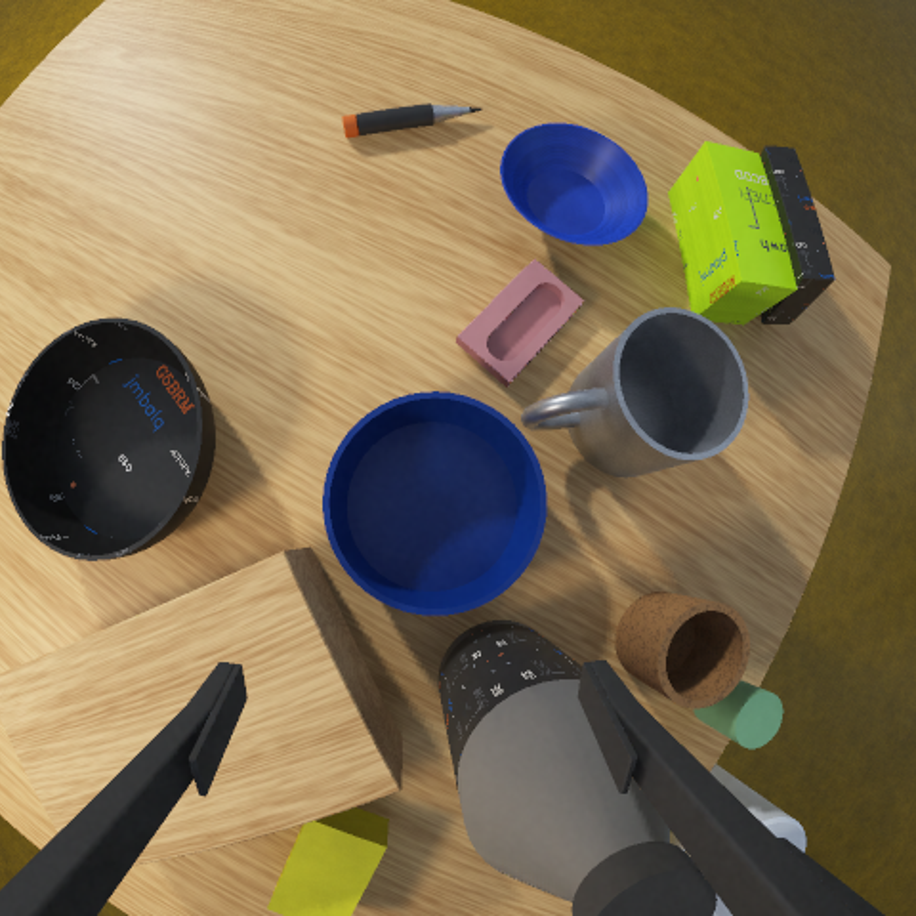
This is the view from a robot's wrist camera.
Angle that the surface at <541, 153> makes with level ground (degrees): 50°
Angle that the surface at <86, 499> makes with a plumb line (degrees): 90°
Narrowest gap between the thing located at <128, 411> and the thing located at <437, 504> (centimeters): 6.7 cm
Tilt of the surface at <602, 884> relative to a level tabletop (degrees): 90°
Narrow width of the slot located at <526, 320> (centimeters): 2.0 cm
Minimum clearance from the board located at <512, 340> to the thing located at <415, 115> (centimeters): 12.5 cm
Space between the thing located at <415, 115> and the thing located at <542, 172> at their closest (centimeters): 5.2 cm
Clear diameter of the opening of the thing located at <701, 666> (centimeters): 4.7 cm
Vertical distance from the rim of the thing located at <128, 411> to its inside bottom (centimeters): 4.2 cm
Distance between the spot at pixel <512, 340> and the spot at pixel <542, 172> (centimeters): 12.5 cm
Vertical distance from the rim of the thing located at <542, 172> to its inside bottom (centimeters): 2.5 cm
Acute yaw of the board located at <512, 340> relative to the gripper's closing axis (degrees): 47°
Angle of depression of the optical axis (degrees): 81°
